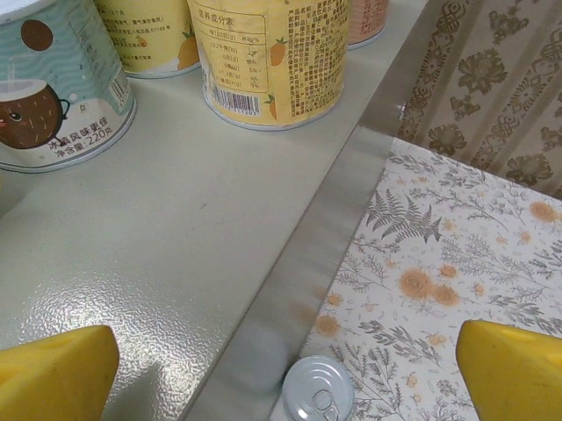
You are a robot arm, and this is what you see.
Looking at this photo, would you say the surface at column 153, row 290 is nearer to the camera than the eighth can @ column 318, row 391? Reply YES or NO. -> YES
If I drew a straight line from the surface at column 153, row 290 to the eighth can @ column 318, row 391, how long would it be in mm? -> 300 mm
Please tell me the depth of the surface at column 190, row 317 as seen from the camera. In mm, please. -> 113 mm
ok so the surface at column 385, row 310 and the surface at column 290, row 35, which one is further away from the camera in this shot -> the surface at column 385, row 310
